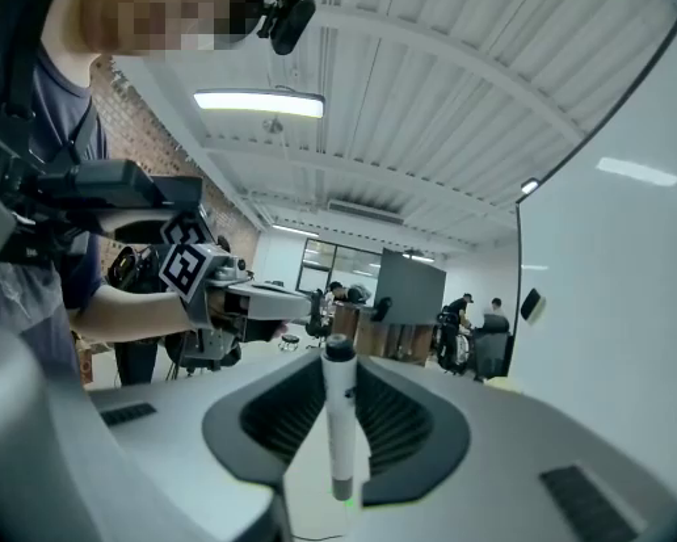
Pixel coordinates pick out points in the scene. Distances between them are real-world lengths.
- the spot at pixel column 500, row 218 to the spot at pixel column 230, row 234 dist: 16.7 ft
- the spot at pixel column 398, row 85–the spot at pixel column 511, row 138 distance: 4.2 ft
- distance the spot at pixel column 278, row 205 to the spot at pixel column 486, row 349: 13.6 ft
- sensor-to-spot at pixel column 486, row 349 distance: 5.1 ft
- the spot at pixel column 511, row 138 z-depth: 4.4 ft
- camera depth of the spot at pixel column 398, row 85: 4.0 ft
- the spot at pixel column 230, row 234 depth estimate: 12.5 ft
